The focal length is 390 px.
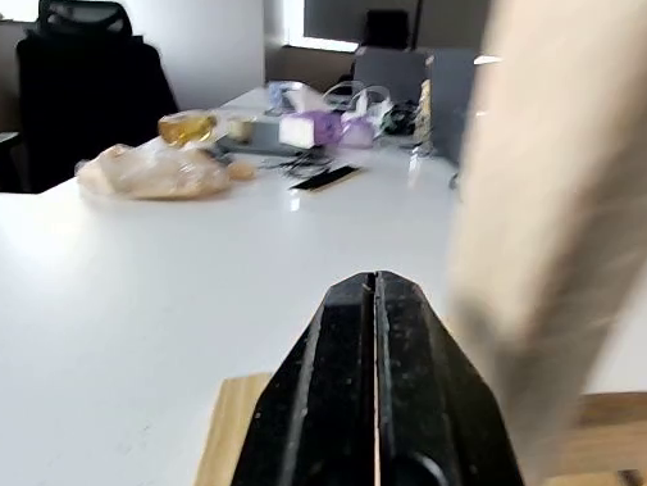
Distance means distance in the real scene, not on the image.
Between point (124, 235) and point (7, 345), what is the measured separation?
0.641 ft

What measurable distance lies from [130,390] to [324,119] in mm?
735

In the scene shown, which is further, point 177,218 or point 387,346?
point 177,218

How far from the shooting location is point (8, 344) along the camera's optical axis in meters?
0.31

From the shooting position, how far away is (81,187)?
2.040ft

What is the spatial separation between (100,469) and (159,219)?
357mm

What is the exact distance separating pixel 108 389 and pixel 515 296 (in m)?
0.28

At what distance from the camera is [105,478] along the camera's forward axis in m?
0.22

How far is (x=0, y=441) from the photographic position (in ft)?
0.79

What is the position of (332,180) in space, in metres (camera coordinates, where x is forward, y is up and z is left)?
(0.732, 0.117, -0.018)

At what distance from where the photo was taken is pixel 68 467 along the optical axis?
0.23m

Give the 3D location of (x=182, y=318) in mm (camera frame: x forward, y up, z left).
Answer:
(348, -66, 120)

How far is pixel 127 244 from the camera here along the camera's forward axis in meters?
0.47

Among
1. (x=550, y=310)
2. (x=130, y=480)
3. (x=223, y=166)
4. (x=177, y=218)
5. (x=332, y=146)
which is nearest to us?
(x=550, y=310)

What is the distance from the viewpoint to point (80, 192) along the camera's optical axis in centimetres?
60.5

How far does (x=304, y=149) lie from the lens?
90.2cm

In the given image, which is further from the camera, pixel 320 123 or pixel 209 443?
pixel 320 123

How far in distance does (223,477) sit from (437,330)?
184mm

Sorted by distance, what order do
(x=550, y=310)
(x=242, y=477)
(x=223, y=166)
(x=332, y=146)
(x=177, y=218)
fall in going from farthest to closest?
1. (x=332, y=146)
2. (x=223, y=166)
3. (x=177, y=218)
4. (x=550, y=310)
5. (x=242, y=477)

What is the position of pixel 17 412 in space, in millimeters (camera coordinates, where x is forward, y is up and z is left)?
(258, -106, 189)

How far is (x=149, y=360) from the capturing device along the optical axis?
30.1 centimetres

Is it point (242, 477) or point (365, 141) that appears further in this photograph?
point (365, 141)

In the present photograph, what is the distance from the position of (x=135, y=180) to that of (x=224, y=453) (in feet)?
1.57
